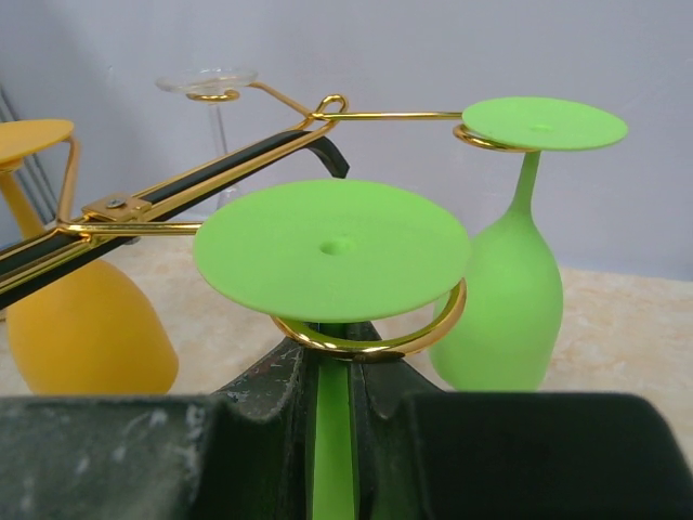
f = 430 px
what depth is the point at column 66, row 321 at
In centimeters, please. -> 22.4 centimeters
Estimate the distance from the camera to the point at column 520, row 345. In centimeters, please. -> 24.4 centimeters
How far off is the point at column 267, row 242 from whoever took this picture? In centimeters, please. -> 11.8 centimeters
